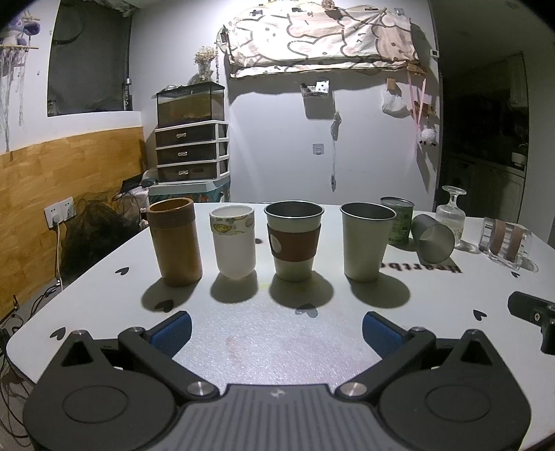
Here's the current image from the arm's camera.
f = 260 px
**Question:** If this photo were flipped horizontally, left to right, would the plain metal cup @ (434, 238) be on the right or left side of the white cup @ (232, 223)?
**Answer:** Left.

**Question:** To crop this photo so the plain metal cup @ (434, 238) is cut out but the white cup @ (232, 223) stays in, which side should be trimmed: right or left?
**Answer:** Right.

